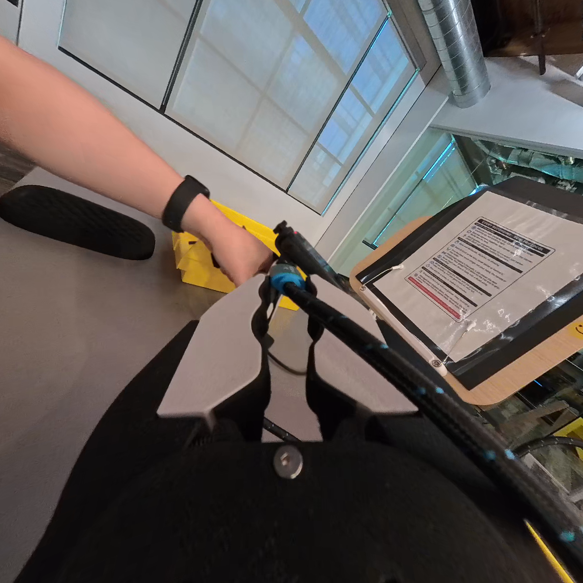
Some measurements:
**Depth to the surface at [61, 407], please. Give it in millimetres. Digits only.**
197

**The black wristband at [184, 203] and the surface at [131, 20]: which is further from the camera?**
surface at [131, 20]

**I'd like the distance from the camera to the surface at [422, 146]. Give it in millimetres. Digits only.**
3307

